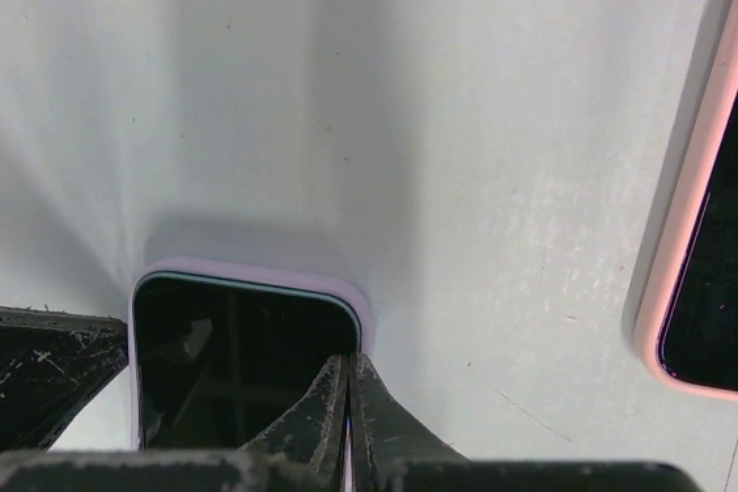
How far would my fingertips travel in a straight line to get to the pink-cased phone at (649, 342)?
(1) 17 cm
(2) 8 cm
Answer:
2
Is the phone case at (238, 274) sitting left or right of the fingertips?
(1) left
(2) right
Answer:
1
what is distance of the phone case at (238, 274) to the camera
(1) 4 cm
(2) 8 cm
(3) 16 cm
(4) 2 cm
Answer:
3
